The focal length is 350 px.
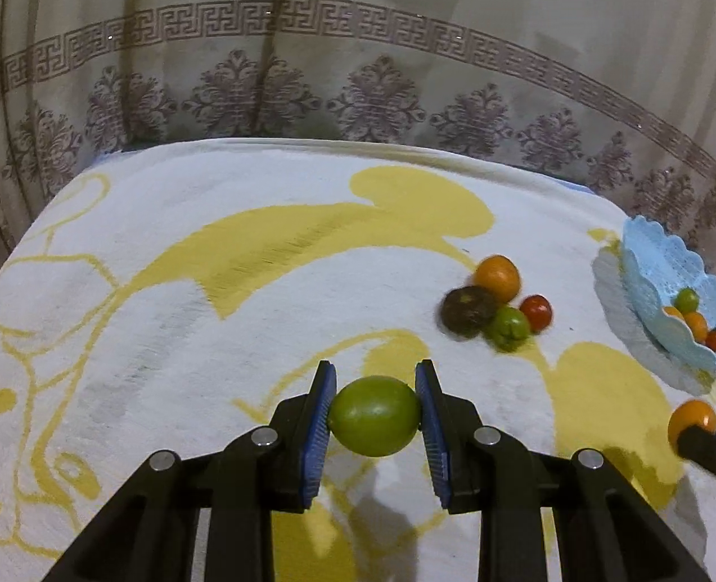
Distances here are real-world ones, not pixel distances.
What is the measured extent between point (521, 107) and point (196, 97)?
466 millimetres

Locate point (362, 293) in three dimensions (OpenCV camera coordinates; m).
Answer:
(0.003, 0.002, 0.241)

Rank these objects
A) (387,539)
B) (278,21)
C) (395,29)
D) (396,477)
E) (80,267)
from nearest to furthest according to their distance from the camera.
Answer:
(387,539), (396,477), (80,267), (278,21), (395,29)

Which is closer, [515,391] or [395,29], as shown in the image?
[515,391]

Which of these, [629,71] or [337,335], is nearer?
[337,335]

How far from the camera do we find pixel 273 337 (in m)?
0.203

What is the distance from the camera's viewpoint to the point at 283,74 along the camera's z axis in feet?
1.169

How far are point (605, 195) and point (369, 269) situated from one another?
595mm

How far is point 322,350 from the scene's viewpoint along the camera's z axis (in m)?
0.205

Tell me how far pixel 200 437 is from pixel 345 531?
0.085 m

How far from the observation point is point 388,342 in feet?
0.715

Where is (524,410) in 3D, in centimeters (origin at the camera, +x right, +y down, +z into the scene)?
(10.6, 7.8, 19.5)

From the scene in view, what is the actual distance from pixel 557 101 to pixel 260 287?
0.514 metres

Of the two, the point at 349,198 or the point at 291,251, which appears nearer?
the point at 291,251

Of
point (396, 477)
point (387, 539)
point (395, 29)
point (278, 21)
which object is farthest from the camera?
point (395, 29)

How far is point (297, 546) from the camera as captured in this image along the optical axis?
0.416 ft

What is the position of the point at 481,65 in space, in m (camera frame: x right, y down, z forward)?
(0.162, -0.302, 0.370)

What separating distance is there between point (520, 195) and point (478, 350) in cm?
25.8

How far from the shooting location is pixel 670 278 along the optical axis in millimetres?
301

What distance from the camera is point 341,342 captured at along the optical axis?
0.695 feet

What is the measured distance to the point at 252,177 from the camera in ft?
1.026

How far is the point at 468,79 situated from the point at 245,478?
1.607 ft

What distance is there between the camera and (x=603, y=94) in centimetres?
39.0
